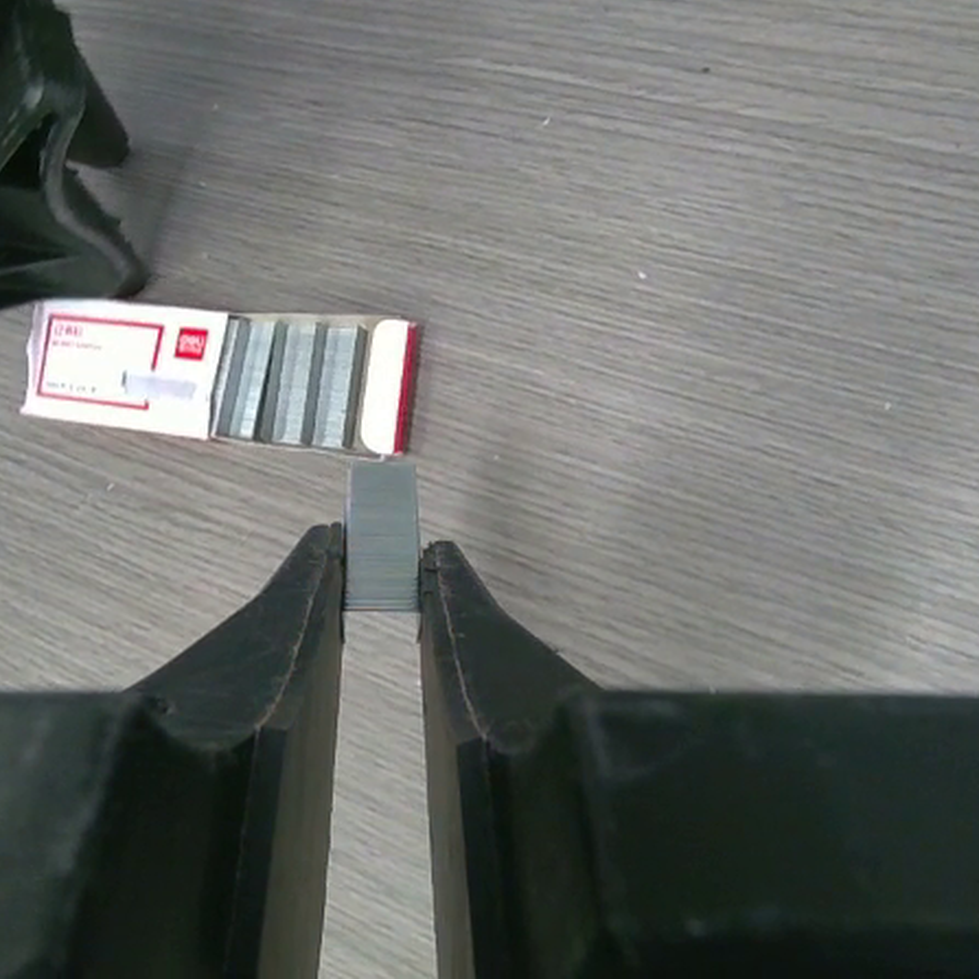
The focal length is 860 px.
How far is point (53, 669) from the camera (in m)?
0.271
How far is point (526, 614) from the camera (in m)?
0.232
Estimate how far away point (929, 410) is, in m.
0.210
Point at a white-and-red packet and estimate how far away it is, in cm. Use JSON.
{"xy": [303, 382], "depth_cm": 25.3}
